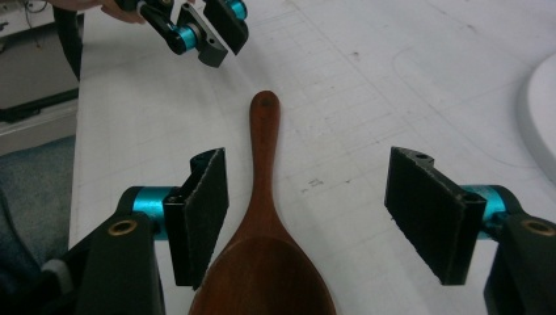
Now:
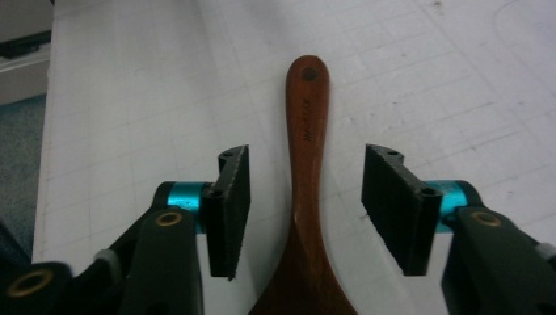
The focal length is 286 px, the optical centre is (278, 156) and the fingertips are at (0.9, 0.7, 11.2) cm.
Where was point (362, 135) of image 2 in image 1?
[304, 140]
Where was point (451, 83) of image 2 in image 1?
[364, 103]
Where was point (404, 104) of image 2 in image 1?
[332, 118]
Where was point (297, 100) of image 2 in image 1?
[256, 118]
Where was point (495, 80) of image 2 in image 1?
[392, 99]
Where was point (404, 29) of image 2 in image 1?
[333, 71]
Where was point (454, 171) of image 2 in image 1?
[364, 157]
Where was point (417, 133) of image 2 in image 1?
[341, 135]
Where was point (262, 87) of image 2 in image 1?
[234, 114]
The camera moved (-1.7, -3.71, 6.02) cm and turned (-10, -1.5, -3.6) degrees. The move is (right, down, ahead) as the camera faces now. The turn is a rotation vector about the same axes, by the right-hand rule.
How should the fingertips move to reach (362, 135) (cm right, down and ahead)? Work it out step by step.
Match in image 1: (304, 140)
Lens distortion: small
With the camera's turn undone = (304, 140) rotated by (10, 1.5, 3.6) degrees = (315, 91)
Disparity in x = 315 - 362 = -47 px
Pixels from centre = 315 - 278 = 37 px
Depth = (focal length * move right - pixels from centre * move ahead) / disparity = (286 * (-1.7) - 37 * 6.02) / (-47) = (-486.2 - 222.74) / (-47) = -708.94 / (-47) = 15.1 cm
Right of the camera = (x - centre x) * depth / focal length = (362 - 278) * 15.1 / 286 = 4.4 cm
Down from the camera = (y - centre y) * depth / focal length = (135 - 156) * 15.1 / 286 = -1.1 cm
From the fingertips = (right, down, depth) - fingertips = (4.4, -1.1, 15.1) - (0.9, 0.7, 11.2) = (3.5, -1.8, 3.9) cm
Would the fingertips close on that exact spot? no
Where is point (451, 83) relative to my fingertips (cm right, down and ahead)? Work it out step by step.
Match in image 1: (364, 103)
Lens distortion: small
With the camera's turn undone = (364, 103) rotated by (10, 1.5, 3.6) degrees = (382, 55)
Disparity in x = 382 - 451 = -69 px
Pixels from centre = 382 - 278 = 104 px
Depth = (focal length * move right - pixels from centre * move ahead) / disparity = (286 * (-1.7) - 104 * 6.02) / (-69) = (-486.2 - 626.08) / (-69) = -1112.28 / (-69) = 16.1 cm
Right of the camera: about 9.9 cm
Down from the camera: about -4.2 cm
From the fingertips = (right, down, depth) - fingertips = (9.9, -4.2, 16.1) - (0.9, 0.7, 11.2) = (9.0, -4.9, 4.9) cm
Would the fingertips close on that exact spot? no
